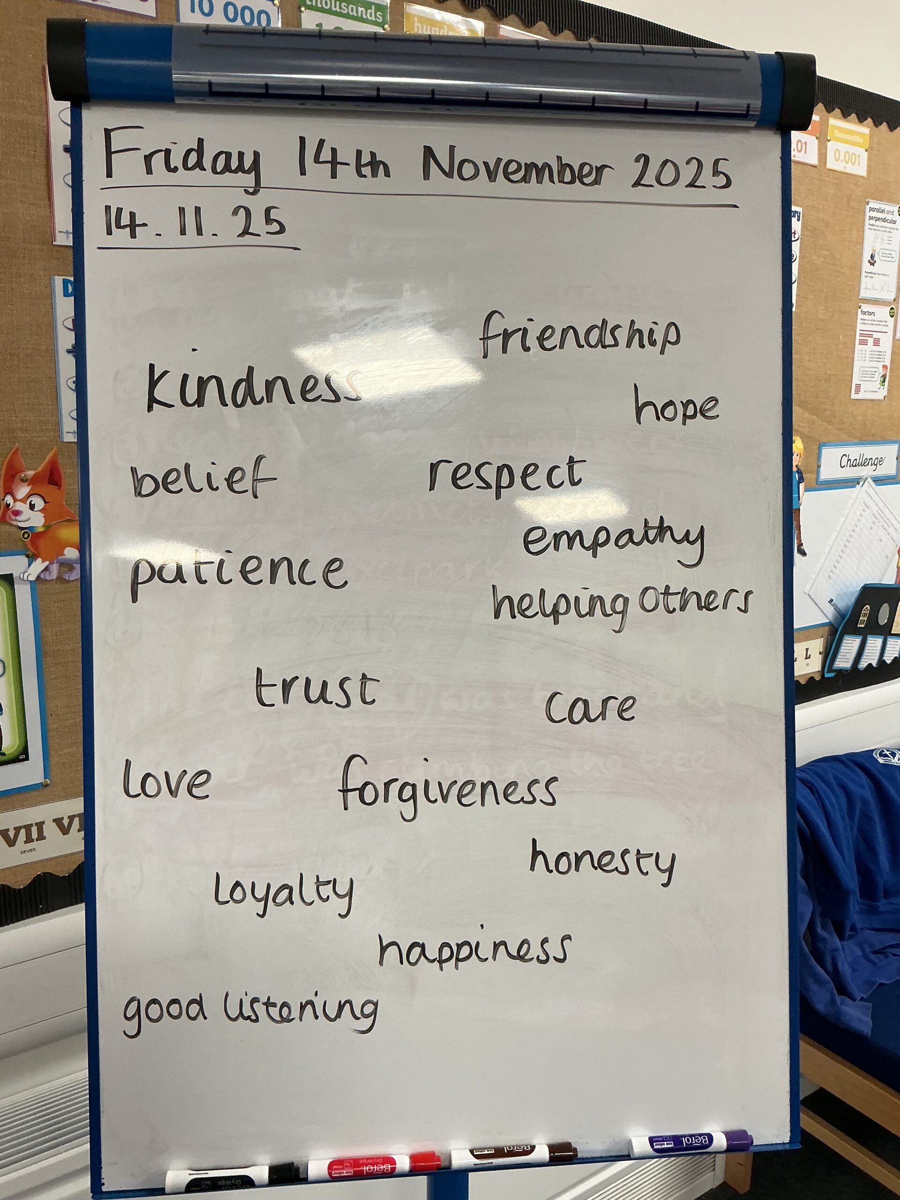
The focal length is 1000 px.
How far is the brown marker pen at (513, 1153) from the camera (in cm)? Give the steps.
Edges: (450, 1159), (577, 1151)
True size across the line of sight ~ 12.3 cm
Apparent size = sqrt((577 - 450)**2 + (1159 - 1151)**2) = 127 px
Depth = focal length * true size / apparent size = 1000 * 12.3 / 127 = 96.9 cm
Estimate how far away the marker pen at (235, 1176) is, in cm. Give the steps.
Edges: (165, 1182), (306, 1173)
True size across the line of sight ~ 13.1 cm
Apparent size = sqrt((306 - 165)**2 + (1182 - 1173)**2) = 141 px
Depth = focal length * true size / apparent size = 1000 * 13.1 / 141 = 92.9 cm
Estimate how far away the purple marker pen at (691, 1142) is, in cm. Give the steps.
Edges: (629, 1147), (752, 1140)
True size across the line of sight ~ 12.0 cm
Apparent size = sqrt((752 - 629)**2 + (1147 - 1140)**2) = 123 px
Depth = focal length * true size / apparent size = 1000 * 12.0 / 123 = 97.6 cm
